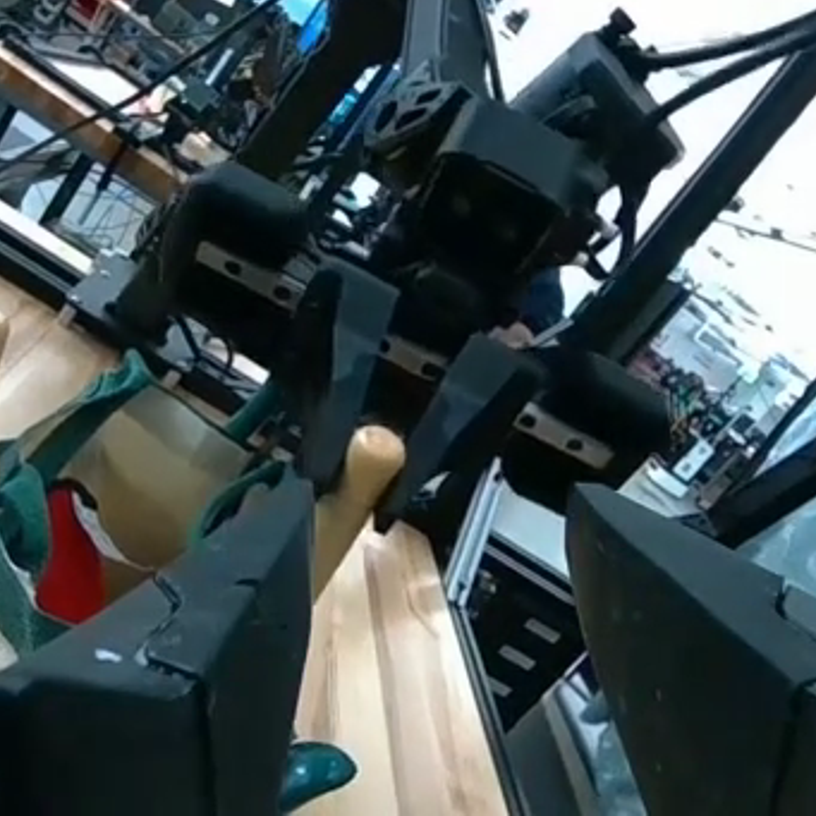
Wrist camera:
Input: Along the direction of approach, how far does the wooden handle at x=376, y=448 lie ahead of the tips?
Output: 109 millimetres
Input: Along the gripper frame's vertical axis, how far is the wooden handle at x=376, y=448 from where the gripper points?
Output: down: 37 millimetres
